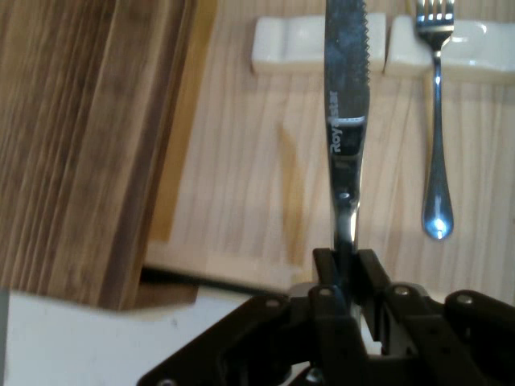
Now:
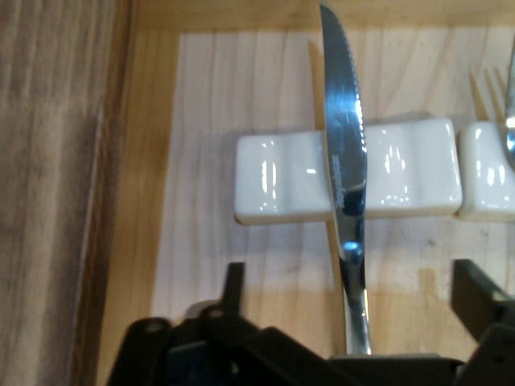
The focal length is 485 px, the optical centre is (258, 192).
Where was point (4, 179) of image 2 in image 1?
out of view
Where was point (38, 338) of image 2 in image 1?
[155, 70]
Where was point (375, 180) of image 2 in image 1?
hidden
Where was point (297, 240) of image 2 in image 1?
[288, 85]
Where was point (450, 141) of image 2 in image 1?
[382, 24]
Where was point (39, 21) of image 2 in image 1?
out of view
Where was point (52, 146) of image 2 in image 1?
out of view
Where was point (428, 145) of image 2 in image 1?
[370, 25]
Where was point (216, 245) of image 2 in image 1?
[238, 86]
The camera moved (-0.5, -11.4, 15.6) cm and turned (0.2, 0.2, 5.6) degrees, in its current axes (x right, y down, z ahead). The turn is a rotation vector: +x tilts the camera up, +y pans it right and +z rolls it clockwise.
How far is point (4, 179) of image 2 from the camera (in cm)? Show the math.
Same point in image 1: out of view, so can't triangulate
Depth: about 16.0 cm
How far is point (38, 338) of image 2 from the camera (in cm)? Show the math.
Same point in image 1: (155, 70)
Lens distortion: small
Corrected for the turn = (155, 70) rotated by (-0.2, -0.2, -5.6) degrees = (142, 82)
Shift in y = 82 - 338 = -256 px
Pixels from centre = 82 - 192 = -110 px
Depth = (focal length * move down - pixels from centre * move ahead) / shift = (485 * (-11.4) - (-110) * 15.6) / (-256) = (-5529 - (-1716)) / (-256) = -3813 / (-256) = 14.9 cm
